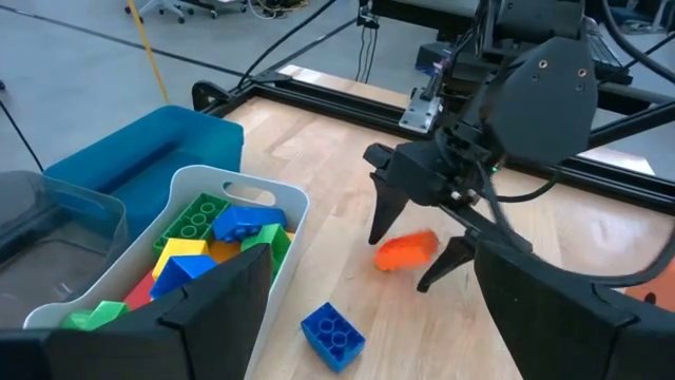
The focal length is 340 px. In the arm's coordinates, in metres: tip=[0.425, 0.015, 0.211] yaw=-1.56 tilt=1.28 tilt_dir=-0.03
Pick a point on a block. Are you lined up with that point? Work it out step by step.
Block: pixel (406, 250)
Spot straight below the gripper: below the image
Offset right in the image ≈ 0.079 m
Offset up in the image ≈ 0.163 m
Image right, in the arm's axes = (cos(yaw), sin(yaw)) = (cos(-1.56), sin(-1.56)) = (0.011, -1.000)
Image up, in the arm's axes = (-sin(yaw), cos(yaw)) = (1.000, 0.011)
Move = offset right × image right + offset up × image up = 0.079 × (0.011, -1.000) + 0.163 × (1.000, 0.011) = (0.164, -0.077) m
Target = tip + move = (0.425, 0.015) + (0.164, -0.077) = (0.589, -0.062) m
Distance to move = √(0.164² + (-0.077)²) = 0.181 m
Lined up (within 0.02 m)? 0.181 ≥ 0.02, so no
